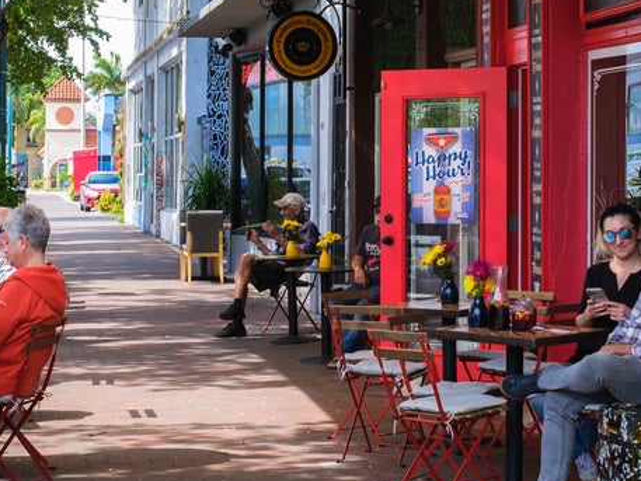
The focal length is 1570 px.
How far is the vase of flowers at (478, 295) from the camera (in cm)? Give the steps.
Endpoints: (479, 259), (474, 327)
Real size ~ 35.7 cm
Apparent size = sqrt((479 - 474)**2 + (327 - 259)**2) = 68 px
Distance from the camera = focal length * real size / apparent size = 1570 * 35.7 / 68 = 824.3 cm
